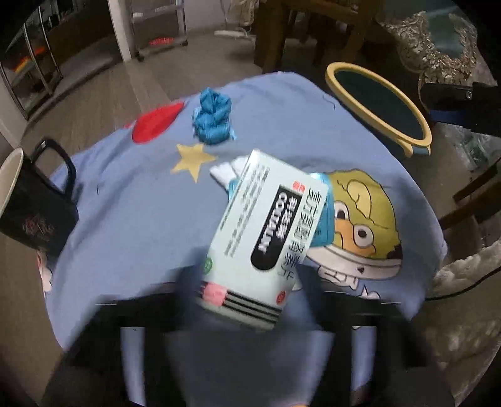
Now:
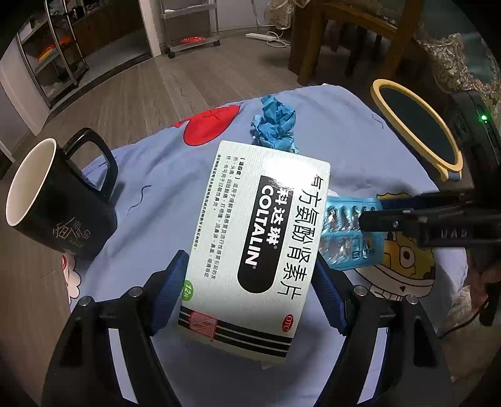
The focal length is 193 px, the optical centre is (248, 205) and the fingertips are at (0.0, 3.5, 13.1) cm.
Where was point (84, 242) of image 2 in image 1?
[48, 236]
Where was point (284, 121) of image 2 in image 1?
[218, 109]
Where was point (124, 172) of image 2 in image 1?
[83, 173]
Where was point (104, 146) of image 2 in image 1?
[62, 153]
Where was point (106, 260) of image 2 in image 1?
[71, 252]
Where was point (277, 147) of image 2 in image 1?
[212, 135]
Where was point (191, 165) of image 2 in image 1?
[138, 160]
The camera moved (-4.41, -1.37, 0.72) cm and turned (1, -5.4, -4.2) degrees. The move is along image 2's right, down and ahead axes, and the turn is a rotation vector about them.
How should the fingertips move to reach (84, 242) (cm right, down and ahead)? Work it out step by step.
Same point in image 1: (48, 236)
Lens distortion: too large to triangulate
Depth ≈ 12.7 cm
Right of the camera ≈ -15.1 cm
Down from the camera ≈ 3.4 cm
Offset = (right, down, depth) − fingertips = (-15.1, 3.4, 12.7) − (0.0, 3.5, 13.1) = (-15.1, -0.1, -0.4) cm
If I closed now, would that point be between the fingertips? no
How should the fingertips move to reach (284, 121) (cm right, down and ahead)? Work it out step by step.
Same point in image 1: (218, 109)
Lens distortion: too large to triangulate
Depth ≈ 19.3 cm
Right of the camera ≈ 3.9 cm
Down from the camera ≈ -9.1 cm
Offset = (right, down, depth) − fingertips = (3.9, -9.1, 19.3) − (0.0, 3.5, 13.1) = (3.9, -12.6, 6.2) cm
If I closed now, would that point be between the fingertips? no
